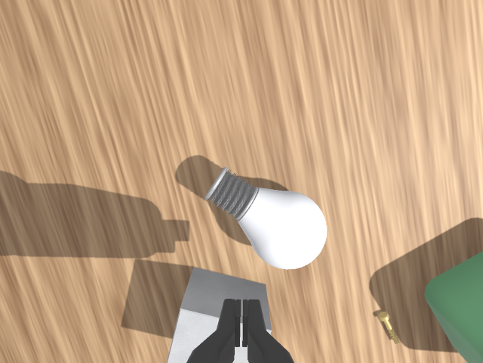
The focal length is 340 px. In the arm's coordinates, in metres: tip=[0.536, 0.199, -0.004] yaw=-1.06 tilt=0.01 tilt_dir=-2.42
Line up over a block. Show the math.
Block: pixel (207, 311)
Where the gripper would land: (242, 253)
Gap right in the picture ~ -0.020 m
Gap up in the picture ~ -0.016 m
Picture right, in the arm's axes = (cos(yaw), sin(yaw)) = (cos(-1.06), sin(-1.06)) = (0.489, -0.872)
Picture up, in the arm's axes = (-sin(yaw), cos(yaw)) = (0.872, 0.489)
Move = gap right * picture right + gap up * picture up = -0.020 * (0.489, -0.872) + (-0.016) * (0.872, 0.489) = (-0.024, 0.010) m
New position = tip + move = (0.536, 0.199) + (-0.024, 0.010) = (0.512, 0.209) m
Length of the move = sqrt((-0.024)**2 + 0.010**2) = 0.026 m
Lined up before moving (within 0.02 m)? 0.026 >= 0.02, so no
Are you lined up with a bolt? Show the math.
Bolt: pixel (385, 319)
Where the gripper would land: (242, 253)
Gap right in the picture ~ 0.109 m
Gap up in the picture ~ -0.049 m
Picture right, in the arm's axes = (cos(yaw), sin(yaw)) = (cos(-1.06), sin(-1.06)) = (0.489, -0.872)
Picture up, in the arm's axes = (-sin(yaw), cos(yaw)) = (0.872, 0.489)
Move = gap right * picture right + gap up * picture up = 0.109 * (0.489, -0.872) + (-0.049) * (0.872, 0.489) = (0.011, -0.119) m
New position = tip + move = (0.536, 0.199) + (0.011, -0.119) = (0.547, 0.080) m
Length of the move = sqrt(0.011**2 + (-0.119)**2) = 0.120 m
Lined up (within 0.02 m)? 0.120 >= 0.02, so no
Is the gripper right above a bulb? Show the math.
Bulb: pixel (272, 220)
Where the gripper would land: (242, 253)
Gap right in the picture ~ 0.018 m
Gap up in the picture ~ 0.040 m
Picture right, in the arm's axes = (cos(yaw), sin(yaw)) = (cos(-1.06), sin(-1.06)) = (0.489, -0.872)
Picture up, in the arm's axes = (-sin(yaw), cos(yaw)) = (0.872, 0.489)
Move = gap right * picture right + gap up * picture up = 0.018 * (0.489, -0.872) + 0.040 * (0.872, 0.489) = (0.044, 0.004) m
New position = tip + move = (0.536, 0.199) + (0.044, 0.004) = (0.580, 0.203) m
Length of the move = sqrt(0.044**2 + 0.004**2) = 0.044 m
Lined up (within 0.02 m)? 0.044 >= 0.02, so no
